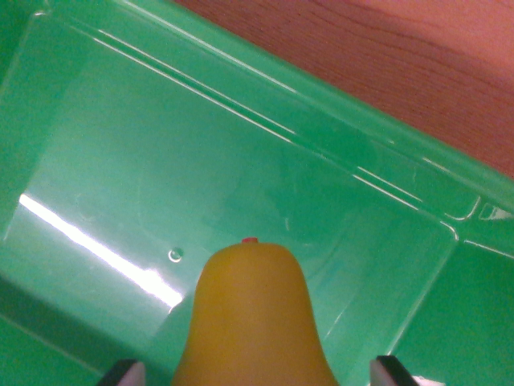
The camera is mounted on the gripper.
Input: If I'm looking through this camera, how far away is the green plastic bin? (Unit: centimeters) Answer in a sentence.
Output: The camera's distance to the green plastic bin comes out to 36.3 cm.
